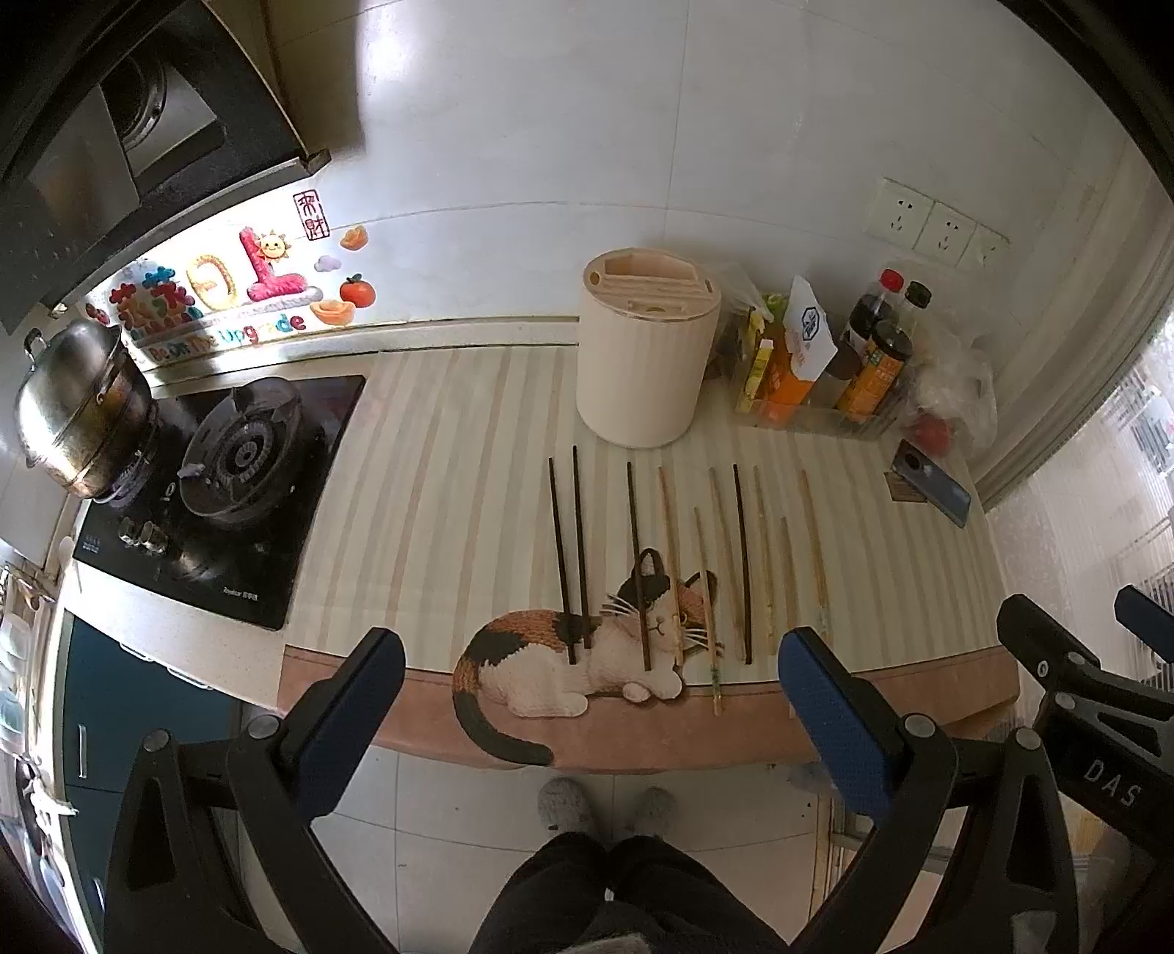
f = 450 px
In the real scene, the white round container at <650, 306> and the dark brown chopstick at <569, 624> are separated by 359mm, point to point.
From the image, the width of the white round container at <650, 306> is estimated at 152mm.
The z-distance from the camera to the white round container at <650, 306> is 444mm.
